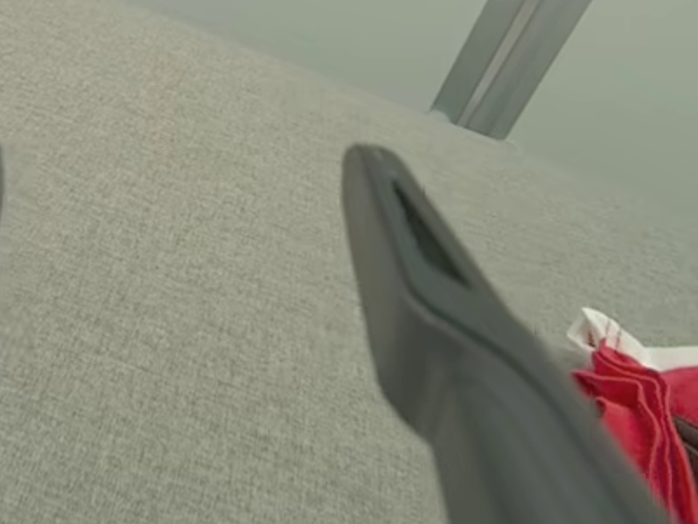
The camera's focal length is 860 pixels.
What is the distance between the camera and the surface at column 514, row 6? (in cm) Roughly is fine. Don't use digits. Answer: Eighty-one centimetres.
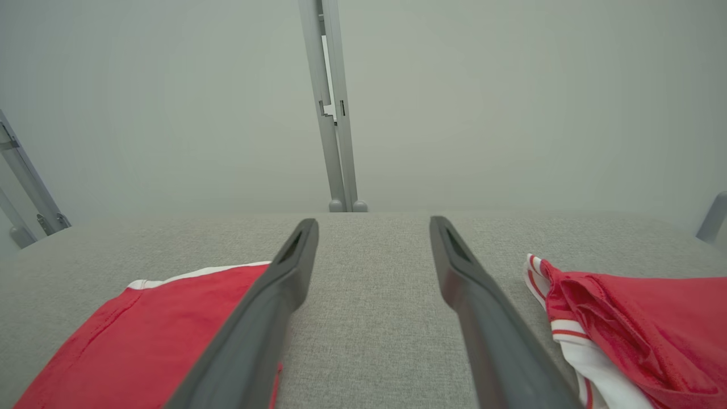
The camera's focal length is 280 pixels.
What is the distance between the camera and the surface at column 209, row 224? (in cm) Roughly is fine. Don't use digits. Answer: Forty-five centimetres.
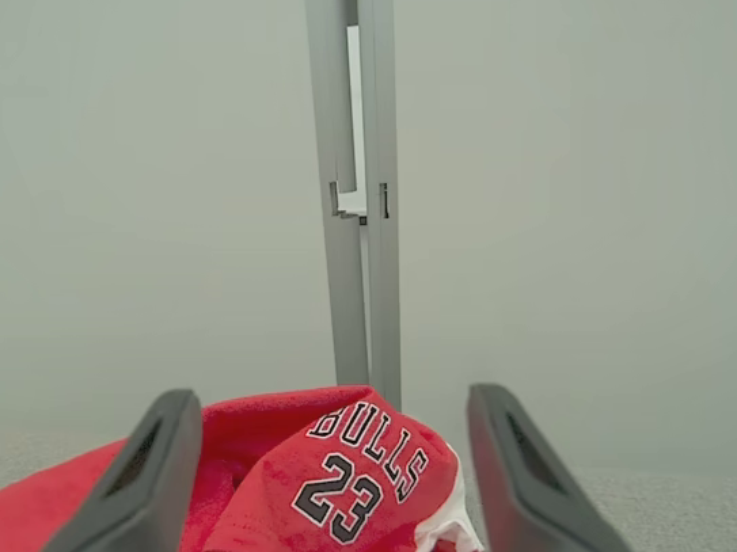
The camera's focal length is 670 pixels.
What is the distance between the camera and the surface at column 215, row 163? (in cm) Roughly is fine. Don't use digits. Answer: Seventy-two centimetres.
